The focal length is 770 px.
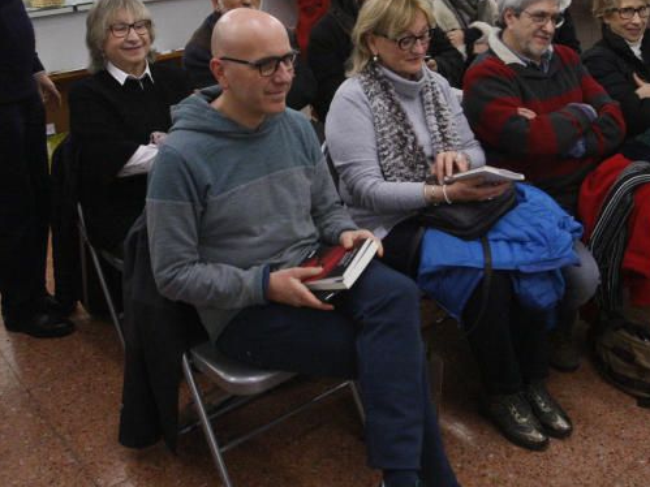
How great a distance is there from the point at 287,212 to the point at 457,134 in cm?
78

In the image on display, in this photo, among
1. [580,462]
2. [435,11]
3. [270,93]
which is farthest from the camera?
[435,11]

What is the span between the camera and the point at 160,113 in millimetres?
2861

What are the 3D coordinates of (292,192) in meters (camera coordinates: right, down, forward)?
(-0.09, -0.14, 2.10)

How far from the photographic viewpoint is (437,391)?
250cm

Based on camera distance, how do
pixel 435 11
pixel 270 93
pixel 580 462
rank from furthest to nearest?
pixel 435 11 → pixel 580 462 → pixel 270 93

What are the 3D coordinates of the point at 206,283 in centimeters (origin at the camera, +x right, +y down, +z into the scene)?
(-29, 9, 193)

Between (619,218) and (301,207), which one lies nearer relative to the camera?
(301,207)

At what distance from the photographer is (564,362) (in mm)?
2780

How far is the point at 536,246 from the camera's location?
2.26 metres

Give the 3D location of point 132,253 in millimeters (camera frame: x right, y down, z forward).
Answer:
(-501, 21, 2072)

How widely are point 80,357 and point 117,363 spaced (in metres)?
0.17

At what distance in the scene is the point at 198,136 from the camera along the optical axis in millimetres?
1954

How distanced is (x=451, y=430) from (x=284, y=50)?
134cm

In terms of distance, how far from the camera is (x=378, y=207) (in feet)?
7.81

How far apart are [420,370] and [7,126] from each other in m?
1.78

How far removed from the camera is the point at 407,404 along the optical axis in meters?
1.99

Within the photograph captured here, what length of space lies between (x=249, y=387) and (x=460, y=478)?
2.45 feet

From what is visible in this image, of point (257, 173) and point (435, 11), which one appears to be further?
point (435, 11)

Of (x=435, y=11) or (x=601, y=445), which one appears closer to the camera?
(x=601, y=445)

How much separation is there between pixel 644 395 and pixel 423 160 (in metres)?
1.09

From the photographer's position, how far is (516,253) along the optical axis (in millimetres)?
2257

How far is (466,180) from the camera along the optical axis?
2.29m
